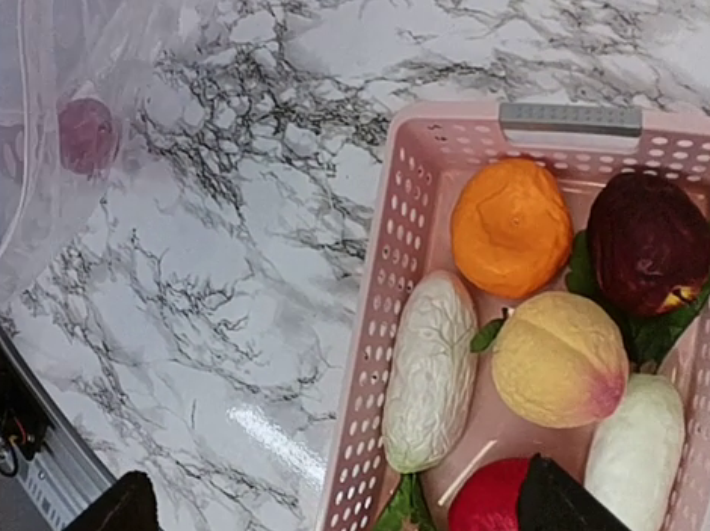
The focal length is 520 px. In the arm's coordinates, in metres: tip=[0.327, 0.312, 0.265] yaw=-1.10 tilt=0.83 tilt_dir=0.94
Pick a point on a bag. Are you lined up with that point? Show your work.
Bag: at (9, 136)
Spot straight below the gripper: (501, 407)
Gap right in the image ~ -0.201 m
Gap up in the image ~ 0.141 m
Image right, in the arm's axes = (cos(yaw), sin(yaw)) = (cos(-1.10), sin(-1.10)) = (0.454, -0.891)
Image up, in the arm's axes = (-sin(yaw), cos(yaw)) = (0.891, 0.454)
Move = gap right * image right + gap up * image up = -0.201 * (0.454, -0.891) + 0.141 * (0.891, 0.454) = (0.034, 0.243) m
Goal = tip + move = (0.327, 0.312) + (0.034, 0.243) = (0.361, 0.555) m
Length of the move = sqrt(0.034**2 + 0.243**2) = 0.245 m
Lined up (within 0.02 m)? 0.245 >= 0.02, so no
